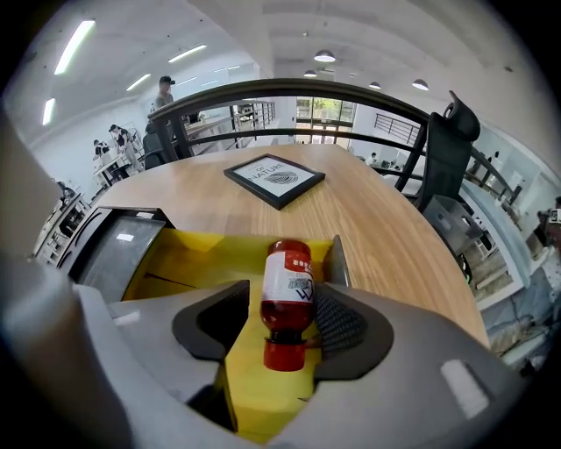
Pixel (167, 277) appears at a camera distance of 136 mm.
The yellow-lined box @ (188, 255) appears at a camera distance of 160 mm.
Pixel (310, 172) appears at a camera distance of 292 mm.
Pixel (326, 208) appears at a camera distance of 223 mm.
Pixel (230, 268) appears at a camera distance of 151 mm.
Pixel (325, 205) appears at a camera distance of 228 mm.
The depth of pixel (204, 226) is 205 mm.
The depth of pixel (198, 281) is 138 mm.
